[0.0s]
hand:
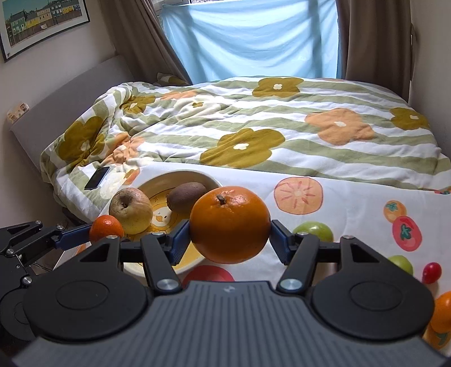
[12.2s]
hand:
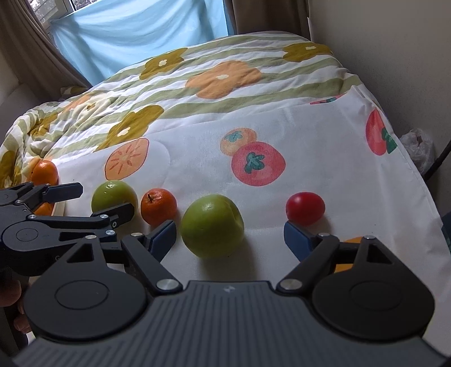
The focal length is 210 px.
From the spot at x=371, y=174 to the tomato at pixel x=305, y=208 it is 96 mm.
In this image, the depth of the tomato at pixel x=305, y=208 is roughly 166 mm.
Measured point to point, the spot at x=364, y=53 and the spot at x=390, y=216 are 859 mm apart.
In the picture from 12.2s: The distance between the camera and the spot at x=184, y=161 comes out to 254 mm.
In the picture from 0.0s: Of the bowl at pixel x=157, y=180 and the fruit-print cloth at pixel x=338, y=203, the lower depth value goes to the fruit-print cloth.
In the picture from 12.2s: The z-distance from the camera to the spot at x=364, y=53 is 647 mm.
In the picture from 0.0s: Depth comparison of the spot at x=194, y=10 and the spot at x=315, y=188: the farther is the spot at x=194, y=10.
